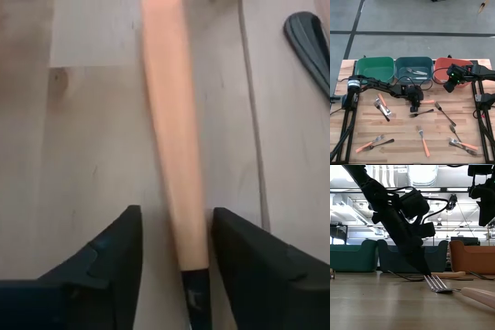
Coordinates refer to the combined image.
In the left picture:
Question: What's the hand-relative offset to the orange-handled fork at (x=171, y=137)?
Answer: 3 mm left, 30 mm up, 4 mm forward

